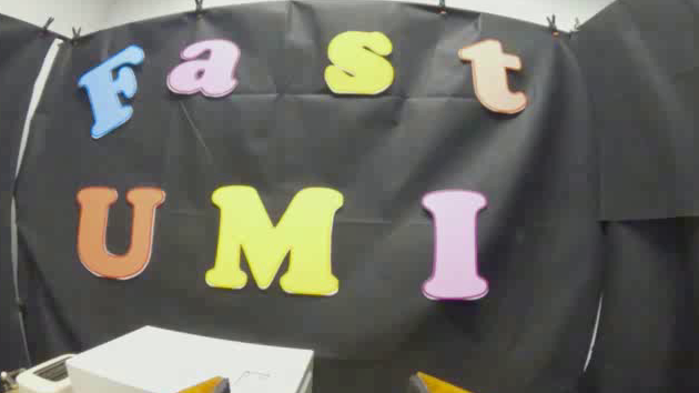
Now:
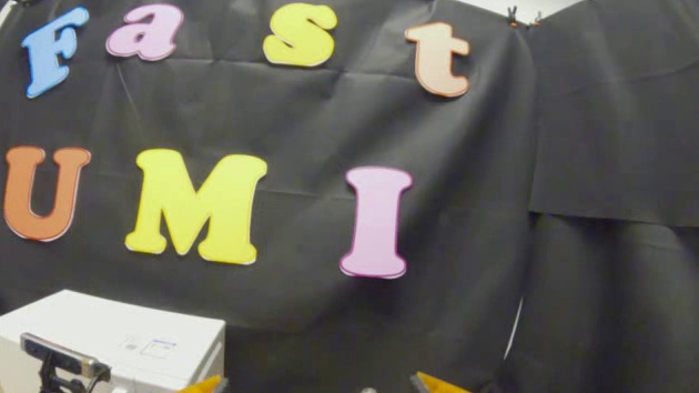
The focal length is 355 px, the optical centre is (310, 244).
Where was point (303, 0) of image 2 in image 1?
[356, 28]
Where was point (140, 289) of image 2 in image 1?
[223, 323]
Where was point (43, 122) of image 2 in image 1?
[113, 163]
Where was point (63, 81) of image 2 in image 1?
[128, 121]
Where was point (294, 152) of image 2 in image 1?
[368, 181]
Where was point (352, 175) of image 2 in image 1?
[427, 200]
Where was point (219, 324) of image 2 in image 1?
[308, 355]
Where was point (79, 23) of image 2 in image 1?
[135, 62]
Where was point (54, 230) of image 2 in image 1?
[132, 268]
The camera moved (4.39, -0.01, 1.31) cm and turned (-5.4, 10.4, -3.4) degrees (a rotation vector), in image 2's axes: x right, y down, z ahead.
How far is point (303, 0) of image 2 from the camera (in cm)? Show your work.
Same point in image 1: (356, 28)
Lens distortion: too large to triangulate
Depth by eye: about 80.3 cm
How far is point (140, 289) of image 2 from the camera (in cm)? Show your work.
Same point in image 1: (223, 323)
Lens distortion: too large to triangulate
Depth by eye: about 86.3 cm
